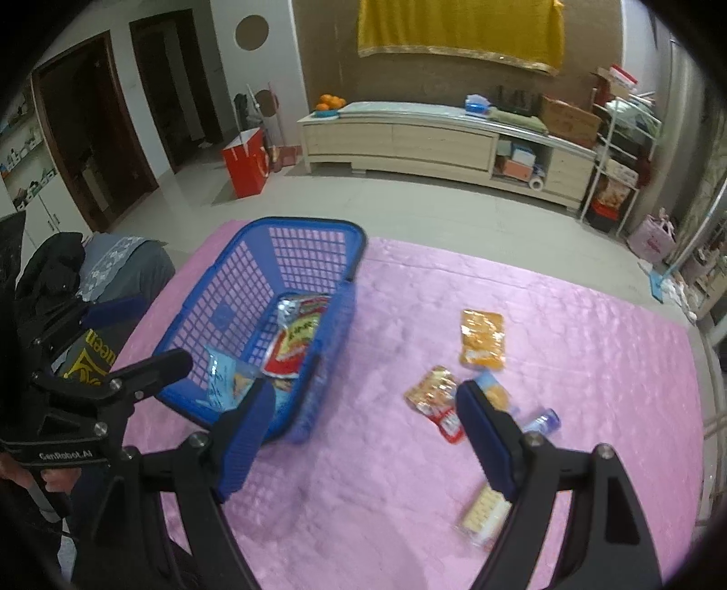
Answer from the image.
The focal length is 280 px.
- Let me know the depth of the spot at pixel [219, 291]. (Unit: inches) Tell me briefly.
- 12.1in from the camera.
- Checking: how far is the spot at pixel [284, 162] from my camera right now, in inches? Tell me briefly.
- About 69.5in.
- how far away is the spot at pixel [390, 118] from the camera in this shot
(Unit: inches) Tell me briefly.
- 46.8in.
